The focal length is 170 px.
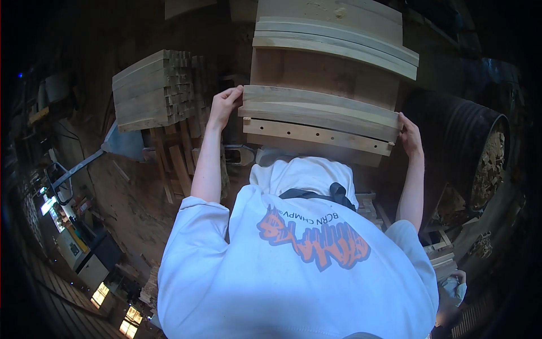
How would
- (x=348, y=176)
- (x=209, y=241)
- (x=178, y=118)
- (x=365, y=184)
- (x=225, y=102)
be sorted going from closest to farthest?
(x=209, y=241)
(x=225, y=102)
(x=348, y=176)
(x=178, y=118)
(x=365, y=184)

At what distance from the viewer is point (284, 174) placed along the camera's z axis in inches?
19.10

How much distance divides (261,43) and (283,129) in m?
0.248

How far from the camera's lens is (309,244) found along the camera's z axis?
242 mm

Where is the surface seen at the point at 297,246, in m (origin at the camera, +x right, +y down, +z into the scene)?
(0.037, 0.108, 0.229)

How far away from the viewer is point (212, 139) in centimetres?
41.6

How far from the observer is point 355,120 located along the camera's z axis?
421mm

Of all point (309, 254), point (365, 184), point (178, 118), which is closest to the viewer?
point (309, 254)

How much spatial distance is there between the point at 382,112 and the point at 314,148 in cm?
23.6

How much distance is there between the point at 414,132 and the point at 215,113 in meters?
0.559

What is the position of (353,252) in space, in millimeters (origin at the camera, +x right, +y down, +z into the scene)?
(115, 116, 209)

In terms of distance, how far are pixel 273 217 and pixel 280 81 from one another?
378mm

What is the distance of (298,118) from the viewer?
1.473 ft

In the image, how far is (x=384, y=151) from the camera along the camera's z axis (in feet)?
1.470

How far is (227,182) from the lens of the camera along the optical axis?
4.298ft

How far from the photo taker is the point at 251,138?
540mm

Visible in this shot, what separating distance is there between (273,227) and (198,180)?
240 mm

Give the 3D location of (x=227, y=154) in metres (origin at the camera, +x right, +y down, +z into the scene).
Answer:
(-0.365, -0.135, 1.406)

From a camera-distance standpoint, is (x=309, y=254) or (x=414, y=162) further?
(x=414, y=162)

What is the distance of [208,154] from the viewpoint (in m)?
0.408

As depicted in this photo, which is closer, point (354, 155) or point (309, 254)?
point (309, 254)

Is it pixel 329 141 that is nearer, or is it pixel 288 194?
pixel 288 194

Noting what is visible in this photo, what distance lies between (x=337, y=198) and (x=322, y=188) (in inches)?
1.77
